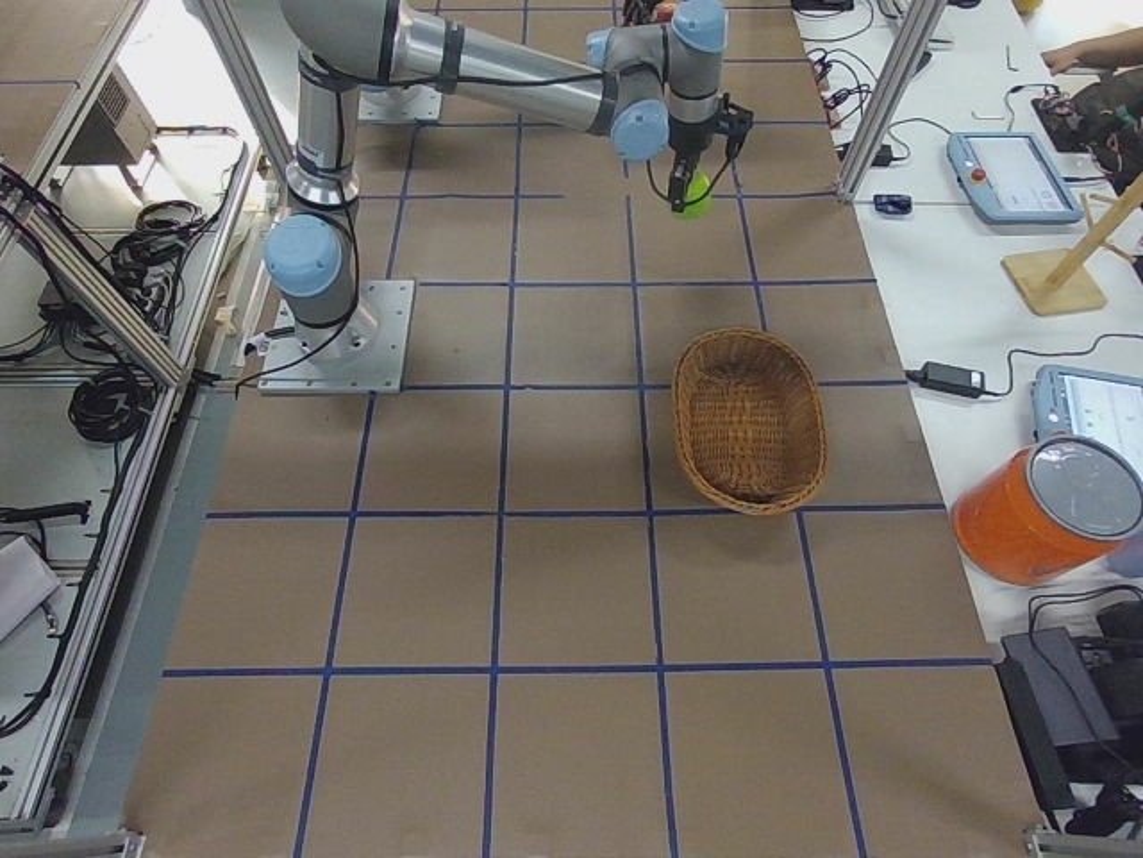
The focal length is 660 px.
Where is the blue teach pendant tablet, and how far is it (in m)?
(1008, 179), 1.520 m
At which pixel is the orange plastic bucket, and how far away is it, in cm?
(1049, 508), 92.0 cm
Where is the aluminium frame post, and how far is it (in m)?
(917, 38), 1.098 m
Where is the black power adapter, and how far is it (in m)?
(940, 378), 1.254 m
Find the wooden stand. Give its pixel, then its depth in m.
(1052, 283), 1.371 m
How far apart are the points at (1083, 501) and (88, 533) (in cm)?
217.0
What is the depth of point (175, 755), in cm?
89.3
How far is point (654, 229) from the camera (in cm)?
137.6
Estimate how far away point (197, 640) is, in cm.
96.7
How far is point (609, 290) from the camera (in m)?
1.30
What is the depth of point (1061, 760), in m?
0.89
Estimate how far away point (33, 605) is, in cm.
161.1
